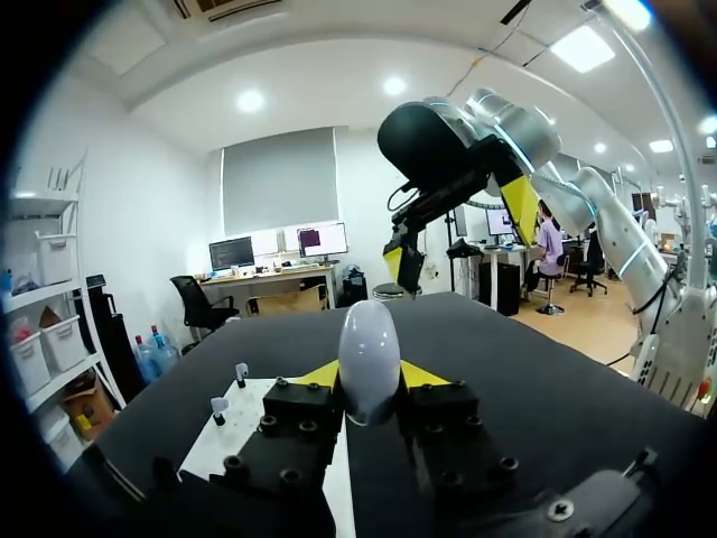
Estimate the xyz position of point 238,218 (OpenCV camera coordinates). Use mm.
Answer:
(-1745, -737, 2730)

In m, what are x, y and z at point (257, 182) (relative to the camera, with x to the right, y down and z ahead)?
(-1.479, -1.202, 2.692)

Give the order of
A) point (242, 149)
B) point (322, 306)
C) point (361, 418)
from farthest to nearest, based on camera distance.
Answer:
point (242, 149), point (322, 306), point (361, 418)

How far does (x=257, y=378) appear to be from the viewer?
295 millimetres

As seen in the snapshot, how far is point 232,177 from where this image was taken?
264.2cm

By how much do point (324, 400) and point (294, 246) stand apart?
2.950 m

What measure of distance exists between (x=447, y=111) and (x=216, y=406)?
43.7 centimetres

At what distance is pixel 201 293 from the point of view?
165.0cm

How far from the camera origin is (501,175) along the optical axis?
144 millimetres

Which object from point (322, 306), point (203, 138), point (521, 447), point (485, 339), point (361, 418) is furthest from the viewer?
point (203, 138)

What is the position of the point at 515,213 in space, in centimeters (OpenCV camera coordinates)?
(8.0, -3.3, 10.9)

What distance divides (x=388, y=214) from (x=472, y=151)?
2.787 meters

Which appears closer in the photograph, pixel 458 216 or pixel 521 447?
pixel 521 447

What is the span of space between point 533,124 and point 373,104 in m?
2.626

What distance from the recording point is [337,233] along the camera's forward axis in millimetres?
2575

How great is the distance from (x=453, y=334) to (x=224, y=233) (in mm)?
3207

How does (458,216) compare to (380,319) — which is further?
(458,216)

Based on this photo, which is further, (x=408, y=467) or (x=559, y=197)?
(x=559, y=197)

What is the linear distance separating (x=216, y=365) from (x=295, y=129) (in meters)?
3.081

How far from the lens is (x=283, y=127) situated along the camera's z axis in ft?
7.939

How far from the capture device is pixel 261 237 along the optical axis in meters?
2.801

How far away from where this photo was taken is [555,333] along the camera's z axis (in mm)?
1475

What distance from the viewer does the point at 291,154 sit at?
2.682 meters
